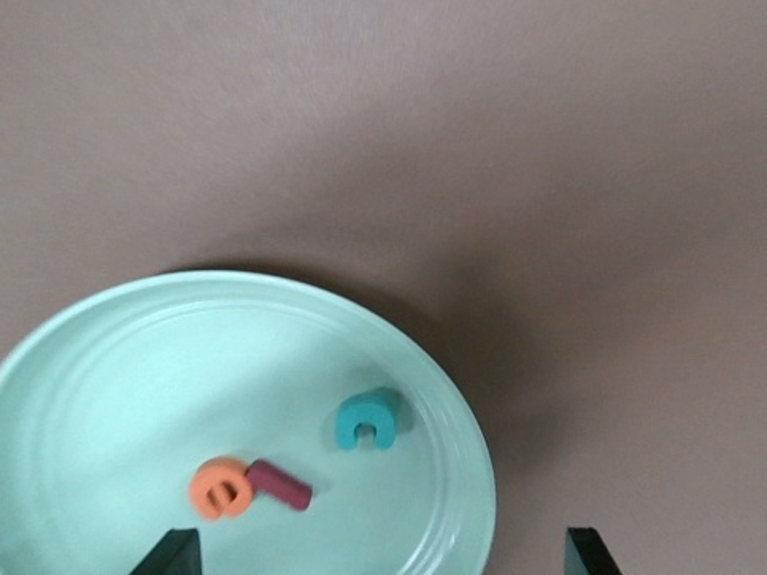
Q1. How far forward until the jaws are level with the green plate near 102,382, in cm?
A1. around 7.1 cm

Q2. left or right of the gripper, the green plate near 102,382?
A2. left

